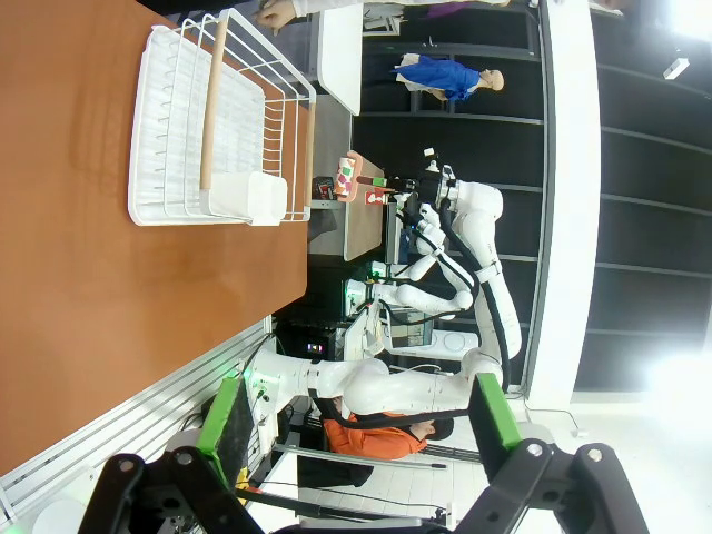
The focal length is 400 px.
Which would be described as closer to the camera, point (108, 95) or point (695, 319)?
point (108, 95)

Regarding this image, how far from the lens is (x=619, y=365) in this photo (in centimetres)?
390.9

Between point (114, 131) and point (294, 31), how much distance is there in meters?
2.821

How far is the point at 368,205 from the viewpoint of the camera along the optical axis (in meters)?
2.372

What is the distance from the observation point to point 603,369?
3961mm

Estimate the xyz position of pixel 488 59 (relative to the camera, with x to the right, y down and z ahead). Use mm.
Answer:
(1377, -2206, 3615)

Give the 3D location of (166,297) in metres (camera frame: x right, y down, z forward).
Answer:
(-0.298, 0.039, 0.588)

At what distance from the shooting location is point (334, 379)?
3.543 ft

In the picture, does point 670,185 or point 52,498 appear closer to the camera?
point 52,498

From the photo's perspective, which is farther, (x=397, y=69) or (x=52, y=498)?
(x=397, y=69)

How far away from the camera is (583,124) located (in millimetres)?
3387

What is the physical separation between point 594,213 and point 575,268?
1.976 feet

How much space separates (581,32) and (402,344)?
360.5 centimetres

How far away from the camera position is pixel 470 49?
3.618 m

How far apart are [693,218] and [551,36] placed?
255.9cm

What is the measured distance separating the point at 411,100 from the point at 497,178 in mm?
1193

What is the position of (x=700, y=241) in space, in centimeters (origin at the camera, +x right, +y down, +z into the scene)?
(394.9, -35.5, 339.9)

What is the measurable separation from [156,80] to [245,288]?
0.492 meters

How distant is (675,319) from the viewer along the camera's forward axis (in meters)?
3.639

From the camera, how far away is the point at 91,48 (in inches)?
14.25

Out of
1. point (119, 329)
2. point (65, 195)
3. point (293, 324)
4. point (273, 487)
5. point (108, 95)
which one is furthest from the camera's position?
point (293, 324)

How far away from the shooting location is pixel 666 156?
330.8 centimetres

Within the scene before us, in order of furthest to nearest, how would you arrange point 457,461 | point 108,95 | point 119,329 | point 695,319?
1. point 695,319
2. point 457,461
3. point 119,329
4. point 108,95
